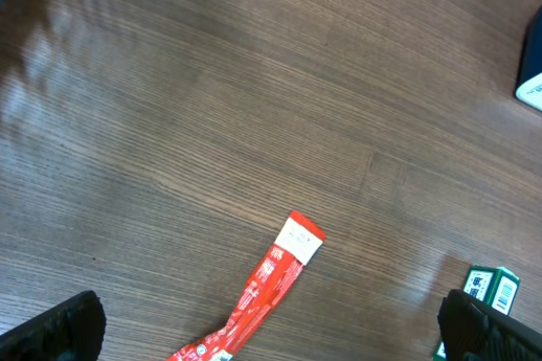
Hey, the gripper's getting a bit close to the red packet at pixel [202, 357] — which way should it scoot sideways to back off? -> right
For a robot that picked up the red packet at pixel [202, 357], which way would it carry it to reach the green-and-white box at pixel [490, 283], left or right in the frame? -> right
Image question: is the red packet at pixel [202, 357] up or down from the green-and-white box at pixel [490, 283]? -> down
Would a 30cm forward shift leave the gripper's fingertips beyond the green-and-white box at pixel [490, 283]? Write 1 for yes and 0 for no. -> 1
